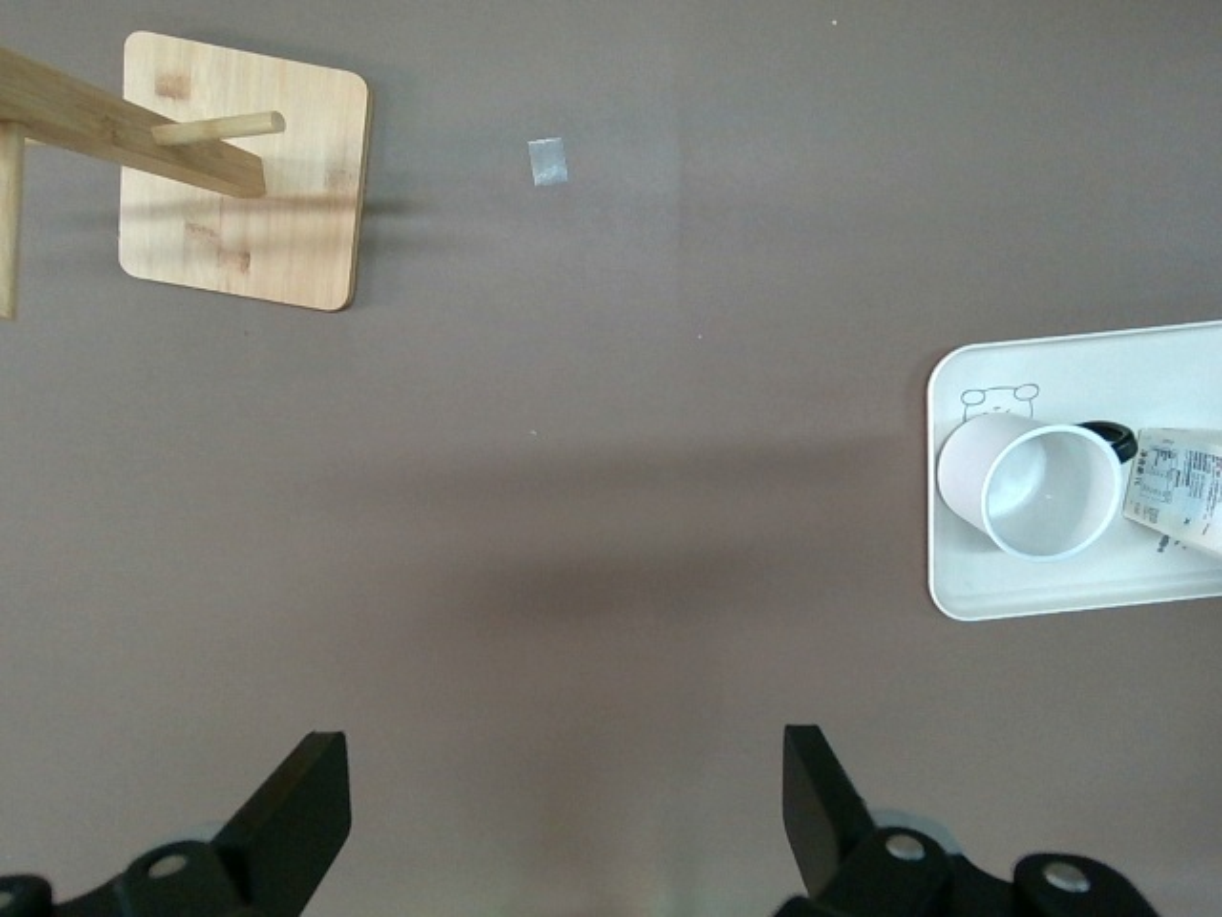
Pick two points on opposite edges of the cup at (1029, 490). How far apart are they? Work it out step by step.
Physical span ≈ 9.9 cm
Opposite edges: (1023, 558), (1036, 421)
Span in the image = √((1036 - 1023)² + (558 - 421)²) = 138 px
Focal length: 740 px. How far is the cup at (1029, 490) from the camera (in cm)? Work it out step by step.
Depth = focal length · physical span / span in the image = 740 · 9.9 / 138 = 53.1 cm
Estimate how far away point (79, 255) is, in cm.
52.5
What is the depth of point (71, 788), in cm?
61.4
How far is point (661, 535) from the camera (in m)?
0.58
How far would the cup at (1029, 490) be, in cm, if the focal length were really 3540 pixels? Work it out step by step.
Depth = focal length · physical span / span in the image = 3540 · 9.9 / 138 = 254.0 cm
